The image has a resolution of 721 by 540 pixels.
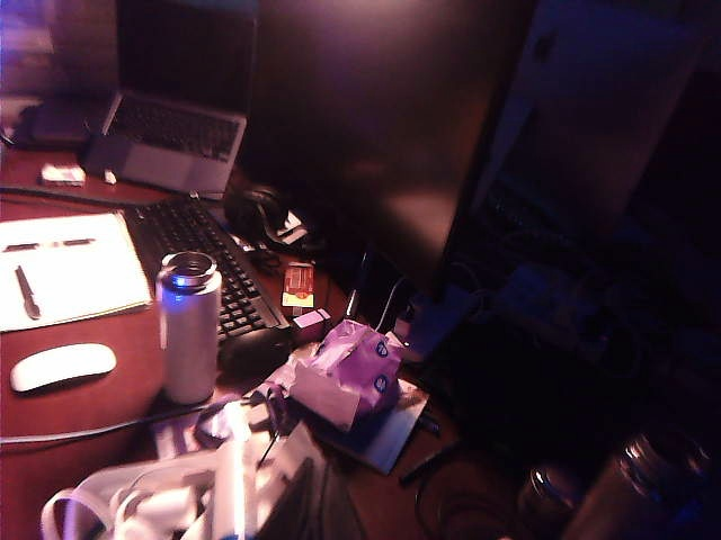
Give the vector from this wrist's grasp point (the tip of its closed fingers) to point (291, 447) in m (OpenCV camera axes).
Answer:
(-0.065, 0.137, 0.402)

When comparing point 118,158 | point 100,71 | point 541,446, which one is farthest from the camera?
point 100,71

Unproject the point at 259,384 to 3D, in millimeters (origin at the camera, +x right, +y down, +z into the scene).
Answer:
(-148, 161, 710)

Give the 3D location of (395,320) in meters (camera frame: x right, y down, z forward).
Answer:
(0.045, 0.081, 0.799)

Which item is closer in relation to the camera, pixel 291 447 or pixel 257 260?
pixel 291 447

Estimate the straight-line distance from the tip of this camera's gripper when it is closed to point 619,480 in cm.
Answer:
47.4

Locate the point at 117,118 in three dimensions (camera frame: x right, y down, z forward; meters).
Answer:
(-0.561, -0.337, 1.159)

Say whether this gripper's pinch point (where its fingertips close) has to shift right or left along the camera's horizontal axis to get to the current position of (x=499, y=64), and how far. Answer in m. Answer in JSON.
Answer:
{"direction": "right", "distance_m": 0.154}

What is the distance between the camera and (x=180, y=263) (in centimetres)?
58.0

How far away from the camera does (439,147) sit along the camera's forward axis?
26.05 inches

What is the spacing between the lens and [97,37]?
4.369 ft

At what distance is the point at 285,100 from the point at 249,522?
75.8cm

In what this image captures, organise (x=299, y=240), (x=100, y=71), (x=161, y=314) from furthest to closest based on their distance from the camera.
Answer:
1. (x=100, y=71)
2. (x=299, y=240)
3. (x=161, y=314)

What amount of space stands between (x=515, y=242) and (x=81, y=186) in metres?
0.90

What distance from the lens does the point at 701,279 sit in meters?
0.82

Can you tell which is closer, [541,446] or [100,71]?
[541,446]

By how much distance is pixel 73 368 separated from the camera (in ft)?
2.17

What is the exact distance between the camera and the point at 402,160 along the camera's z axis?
2.388ft

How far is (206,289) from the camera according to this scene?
1.893 feet

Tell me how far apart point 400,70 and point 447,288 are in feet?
1.33

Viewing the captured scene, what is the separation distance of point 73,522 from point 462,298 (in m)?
0.66

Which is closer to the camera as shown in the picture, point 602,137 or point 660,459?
point 660,459

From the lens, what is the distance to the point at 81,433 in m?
0.60

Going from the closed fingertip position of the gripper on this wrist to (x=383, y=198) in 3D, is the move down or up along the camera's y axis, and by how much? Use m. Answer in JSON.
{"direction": "up", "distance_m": 0.145}

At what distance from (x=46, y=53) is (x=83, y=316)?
0.94m

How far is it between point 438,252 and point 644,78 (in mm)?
484

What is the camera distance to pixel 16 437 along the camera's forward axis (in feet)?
1.90
